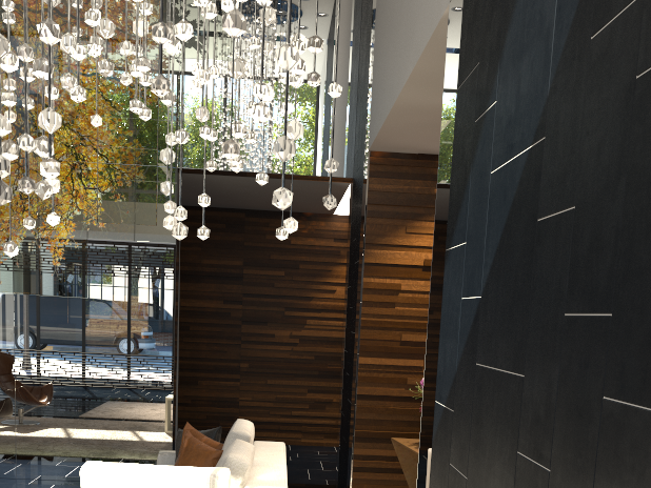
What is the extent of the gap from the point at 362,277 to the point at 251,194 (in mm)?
3138

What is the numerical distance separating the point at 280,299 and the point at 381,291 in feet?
14.3

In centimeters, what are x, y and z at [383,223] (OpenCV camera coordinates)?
(43, -14, 697)

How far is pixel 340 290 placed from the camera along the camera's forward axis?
11226 mm

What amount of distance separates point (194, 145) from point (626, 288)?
6.96 m

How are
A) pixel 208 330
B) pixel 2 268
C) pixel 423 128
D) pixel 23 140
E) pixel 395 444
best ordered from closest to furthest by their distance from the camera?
1. pixel 23 140
2. pixel 423 128
3. pixel 395 444
4. pixel 2 268
5. pixel 208 330

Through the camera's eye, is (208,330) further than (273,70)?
Yes

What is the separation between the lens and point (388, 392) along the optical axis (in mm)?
6864

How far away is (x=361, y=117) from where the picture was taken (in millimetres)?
7816

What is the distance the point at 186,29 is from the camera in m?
2.44

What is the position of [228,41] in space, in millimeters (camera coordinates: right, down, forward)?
(-825, -1652, 8401)

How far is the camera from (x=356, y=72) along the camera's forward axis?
844cm

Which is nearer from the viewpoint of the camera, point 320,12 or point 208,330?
point 320,12

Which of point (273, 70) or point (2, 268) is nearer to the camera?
point (2, 268)

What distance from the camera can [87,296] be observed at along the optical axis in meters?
8.18

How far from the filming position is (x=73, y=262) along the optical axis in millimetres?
8198

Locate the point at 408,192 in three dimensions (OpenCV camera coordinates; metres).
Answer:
(0.61, -0.36, 7.00)

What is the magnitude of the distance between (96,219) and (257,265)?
400 cm

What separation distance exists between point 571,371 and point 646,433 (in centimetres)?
41

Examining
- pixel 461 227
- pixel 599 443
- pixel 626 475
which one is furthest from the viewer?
pixel 461 227

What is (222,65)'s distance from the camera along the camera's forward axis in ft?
27.5

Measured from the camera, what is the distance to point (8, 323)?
8130 mm

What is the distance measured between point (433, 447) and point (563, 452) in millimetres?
1549
